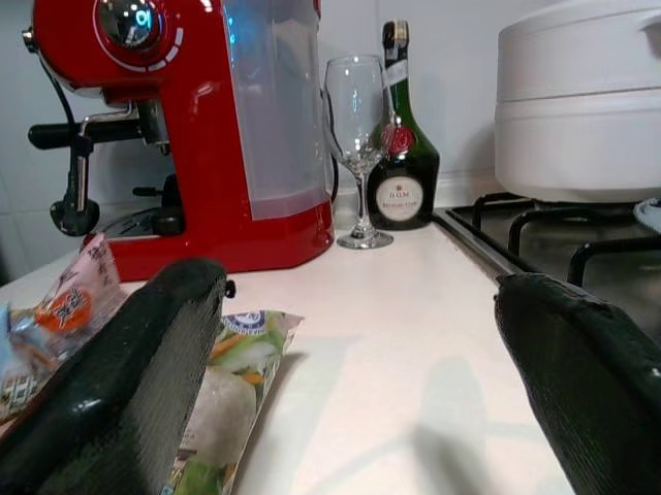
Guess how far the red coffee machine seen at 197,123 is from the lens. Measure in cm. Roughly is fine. 37 centimetres.
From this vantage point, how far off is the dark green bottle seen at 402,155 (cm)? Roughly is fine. 49 centimetres.
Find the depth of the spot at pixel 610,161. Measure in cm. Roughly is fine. 35 centimetres.
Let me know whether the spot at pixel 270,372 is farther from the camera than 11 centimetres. Yes.
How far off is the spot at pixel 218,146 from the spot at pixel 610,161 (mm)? 343 millimetres.
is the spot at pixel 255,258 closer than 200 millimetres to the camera No.
